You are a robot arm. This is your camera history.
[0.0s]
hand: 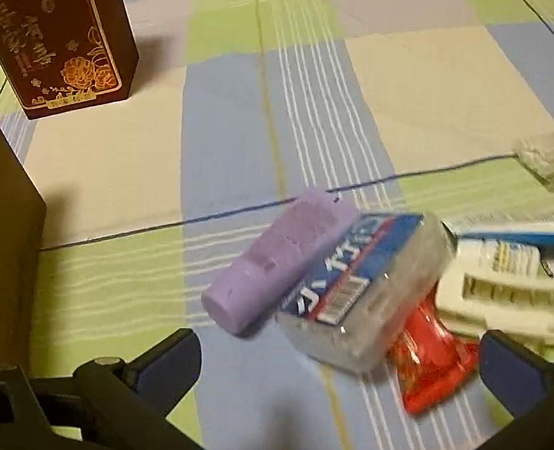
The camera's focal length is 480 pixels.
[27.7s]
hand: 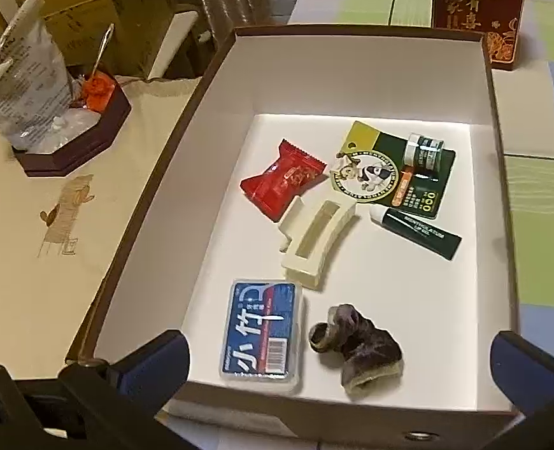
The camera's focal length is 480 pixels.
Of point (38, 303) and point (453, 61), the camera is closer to point (453, 61).
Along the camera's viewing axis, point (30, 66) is 38.4 inches out.
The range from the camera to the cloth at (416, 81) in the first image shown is 14.5 inches.
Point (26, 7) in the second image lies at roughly 35.0 inches from the camera.
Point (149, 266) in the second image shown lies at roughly 13.6 inches from the camera.
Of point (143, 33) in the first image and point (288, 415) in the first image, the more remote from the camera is point (143, 33) in the first image.
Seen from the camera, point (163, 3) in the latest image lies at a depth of 53.3 inches.
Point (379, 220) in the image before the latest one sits 9.8 inches from the camera.
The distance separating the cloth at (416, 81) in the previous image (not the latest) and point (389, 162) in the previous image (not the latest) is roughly 3.8 inches.
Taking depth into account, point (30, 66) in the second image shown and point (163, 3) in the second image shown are 21.4 inches apart.
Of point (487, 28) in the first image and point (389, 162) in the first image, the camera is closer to point (389, 162) in the first image.
